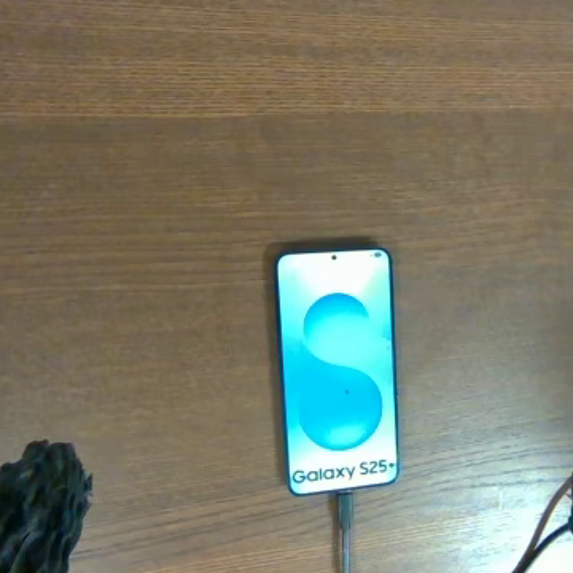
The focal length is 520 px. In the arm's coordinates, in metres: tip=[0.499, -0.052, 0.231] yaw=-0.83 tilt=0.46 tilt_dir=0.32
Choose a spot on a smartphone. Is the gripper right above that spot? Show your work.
Smartphone: pixel (333, 284)
Spot straight below the gripper: (254, 326)
Gap right in the image ≈ 0.048 m
Gap up in the image ≈ 0.027 m
Image right, in the arm's axes = (cos(yaw), sin(yaw)) = (cos(-0.83), sin(-0.83)) = (0.675, -0.738)
Image up, in the arm's axes = (-sin(yaw), cos(yaw)) = (0.738, 0.675)
Move = gap right × image right + gap up × image up = 0.048 × (0.675, -0.738) + 0.027 × (0.738, 0.675) = (0.052, -0.017) m
New position = tip + move = (0.499, -0.052) + (0.052, -0.017) = (0.551, -0.069) m
Length of the move = √(0.052² + (-0.017)²) = 0.055 m
Lined up (within 0.02 m)? 0.055 ≥ 0.02, so no
